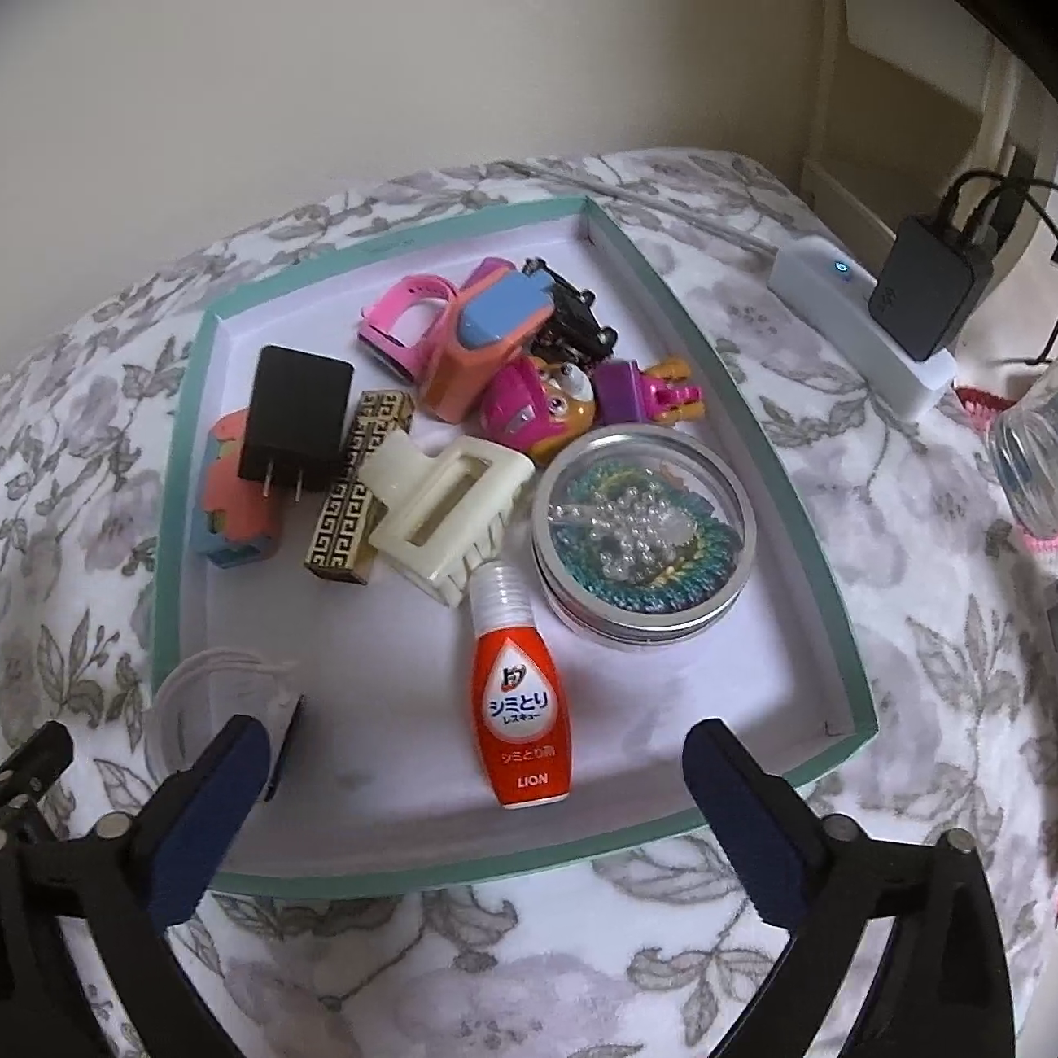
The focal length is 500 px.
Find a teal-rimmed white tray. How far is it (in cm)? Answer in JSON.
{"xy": [767, 461], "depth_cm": 14.6}
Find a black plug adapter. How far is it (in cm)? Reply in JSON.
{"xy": [293, 424], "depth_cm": 17.2}
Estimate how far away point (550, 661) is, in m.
0.144
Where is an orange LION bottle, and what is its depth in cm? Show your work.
Location: (522, 701)
Opposite edges: (470, 689), (558, 676)
Size in the image = √((558 - 470)² + (689 - 676)²) = 89 px
Actual size ≈ 2.6 cm
Distance from the camera = focal length · actual size / size in the image = 500 · 2.6 / 89 = 14.6 cm
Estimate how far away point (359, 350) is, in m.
0.226
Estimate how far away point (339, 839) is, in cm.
14.8
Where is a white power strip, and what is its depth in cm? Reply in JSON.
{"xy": [863, 326], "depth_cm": 16.5}
